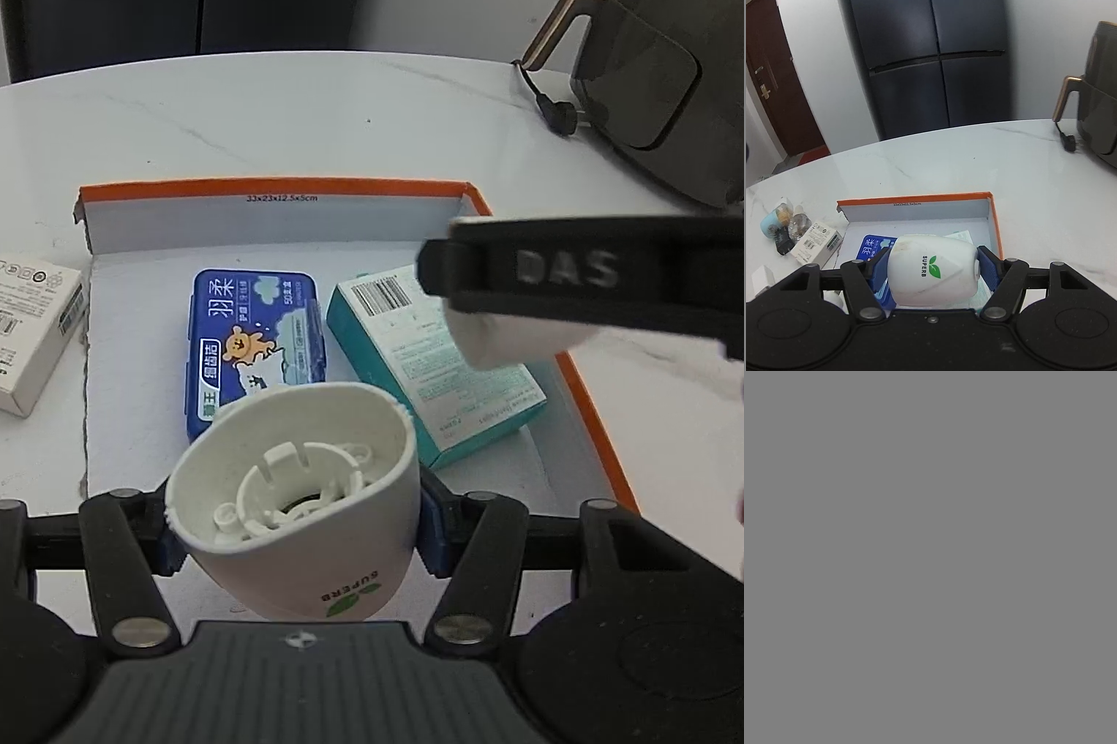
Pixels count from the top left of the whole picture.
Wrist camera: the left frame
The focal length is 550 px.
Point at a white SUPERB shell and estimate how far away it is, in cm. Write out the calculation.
Location: (344, 577)
Opposite edges: (165, 501), (420, 501)
Apparent size = 420 - 165 = 255 px
Real size ~ 5.1 cm
Distance from the camera = focal length * real size / apparent size = 550 * 5.1 / 255 = 11.0 cm
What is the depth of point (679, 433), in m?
0.290
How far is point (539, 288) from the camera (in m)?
0.089
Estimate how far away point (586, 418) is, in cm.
23.0
